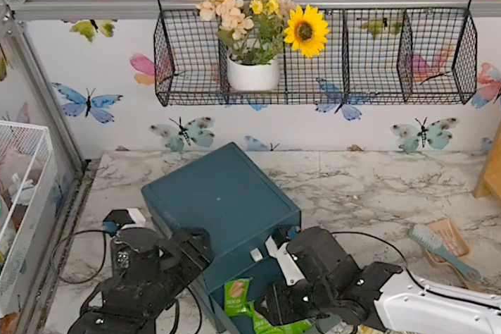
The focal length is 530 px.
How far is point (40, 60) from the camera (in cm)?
105.3
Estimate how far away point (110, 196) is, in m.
1.17
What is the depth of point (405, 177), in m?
1.20
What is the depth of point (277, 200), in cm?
86.8
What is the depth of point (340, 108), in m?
1.17
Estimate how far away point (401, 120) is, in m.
1.20
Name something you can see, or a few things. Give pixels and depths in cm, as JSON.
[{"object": "white pot with flowers", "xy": [262, 75], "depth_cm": 94.2}]
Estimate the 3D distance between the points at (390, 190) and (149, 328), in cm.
70.1
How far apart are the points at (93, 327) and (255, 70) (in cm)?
54.0
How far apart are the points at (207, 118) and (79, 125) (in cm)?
28.4
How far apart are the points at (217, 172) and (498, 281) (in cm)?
57.7
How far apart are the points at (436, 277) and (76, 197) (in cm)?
81.9
